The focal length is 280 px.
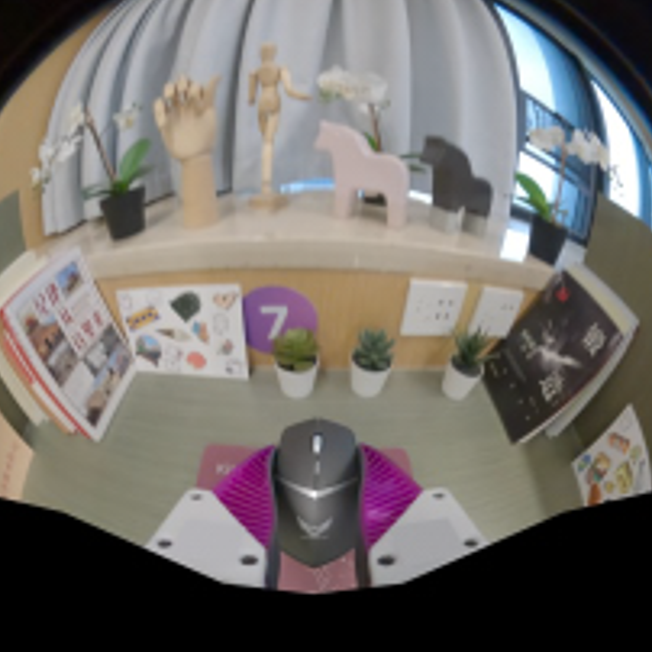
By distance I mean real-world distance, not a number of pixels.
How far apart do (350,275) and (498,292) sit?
0.23m

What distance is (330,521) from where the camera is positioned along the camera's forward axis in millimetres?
107

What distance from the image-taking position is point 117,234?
13.64 inches

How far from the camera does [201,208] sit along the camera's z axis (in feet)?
1.15

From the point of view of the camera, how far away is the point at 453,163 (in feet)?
1.07

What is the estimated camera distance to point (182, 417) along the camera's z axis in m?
0.35

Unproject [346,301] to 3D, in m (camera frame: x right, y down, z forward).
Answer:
(0.029, -0.033, 0.383)

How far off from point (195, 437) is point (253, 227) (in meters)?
0.30

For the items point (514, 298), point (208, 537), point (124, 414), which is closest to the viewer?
point (208, 537)

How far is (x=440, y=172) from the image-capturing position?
1.153 ft

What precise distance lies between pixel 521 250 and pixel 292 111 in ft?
2.04

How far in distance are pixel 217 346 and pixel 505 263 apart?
447 mm

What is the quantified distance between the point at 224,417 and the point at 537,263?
0.56 metres

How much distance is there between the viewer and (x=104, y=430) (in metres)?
0.30

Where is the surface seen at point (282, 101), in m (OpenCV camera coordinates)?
(-0.103, -0.582, 0.545)

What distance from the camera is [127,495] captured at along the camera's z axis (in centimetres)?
23.8

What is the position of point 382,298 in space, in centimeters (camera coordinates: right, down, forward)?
(7.8, -3.8, 38.3)

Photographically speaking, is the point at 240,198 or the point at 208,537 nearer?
the point at 208,537

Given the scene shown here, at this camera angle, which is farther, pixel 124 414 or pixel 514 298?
pixel 514 298

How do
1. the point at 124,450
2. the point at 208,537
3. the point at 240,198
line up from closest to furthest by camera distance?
the point at 208,537 < the point at 124,450 < the point at 240,198

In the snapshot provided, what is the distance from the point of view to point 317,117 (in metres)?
0.59

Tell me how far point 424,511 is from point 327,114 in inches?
32.07

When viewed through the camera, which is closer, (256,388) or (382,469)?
(382,469)
